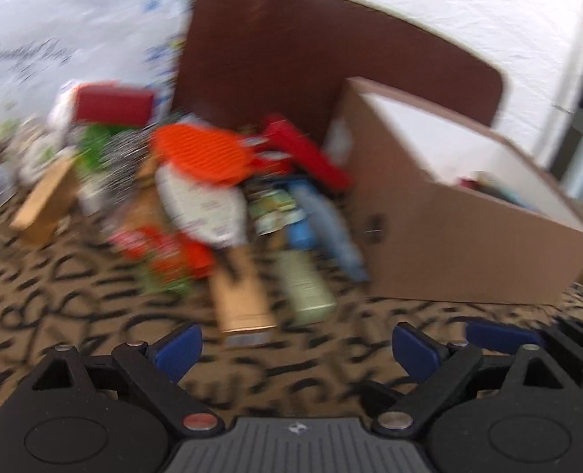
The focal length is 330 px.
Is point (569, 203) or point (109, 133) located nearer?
point (109, 133)

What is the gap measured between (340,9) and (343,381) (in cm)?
41.1

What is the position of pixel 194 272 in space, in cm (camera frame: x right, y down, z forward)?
(-6.7, 2.5, 21.8)

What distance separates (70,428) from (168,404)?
24mm

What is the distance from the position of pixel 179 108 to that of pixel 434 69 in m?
0.361

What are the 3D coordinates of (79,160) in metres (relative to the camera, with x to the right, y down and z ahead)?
(-0.214, -0.078, 0.277)

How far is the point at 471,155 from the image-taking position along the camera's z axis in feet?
1.541

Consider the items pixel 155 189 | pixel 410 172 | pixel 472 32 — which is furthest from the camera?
pixel 472 32

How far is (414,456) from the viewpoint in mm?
47

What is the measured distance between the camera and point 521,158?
0.420 metres

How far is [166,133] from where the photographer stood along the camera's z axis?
27.8 centimetres

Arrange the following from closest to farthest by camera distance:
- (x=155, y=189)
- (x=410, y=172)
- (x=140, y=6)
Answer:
1. (x=410, y=172)
2. (x=155, y=189)
3. (x=140, y=6)

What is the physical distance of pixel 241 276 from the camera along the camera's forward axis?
22.8 centimetres

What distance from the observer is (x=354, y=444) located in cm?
5.2

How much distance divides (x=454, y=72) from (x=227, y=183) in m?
0.375

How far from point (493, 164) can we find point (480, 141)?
0.055 m

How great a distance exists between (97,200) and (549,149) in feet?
2.642

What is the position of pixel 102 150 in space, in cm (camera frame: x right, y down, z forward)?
(-18.5, -8.5, 27.7)

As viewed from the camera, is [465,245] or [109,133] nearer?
[465,245]

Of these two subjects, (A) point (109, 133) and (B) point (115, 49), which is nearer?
(A) point (109, 133)

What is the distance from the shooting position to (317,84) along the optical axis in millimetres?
403

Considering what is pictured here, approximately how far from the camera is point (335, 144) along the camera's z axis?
41.2cm

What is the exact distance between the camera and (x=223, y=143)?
327 mm
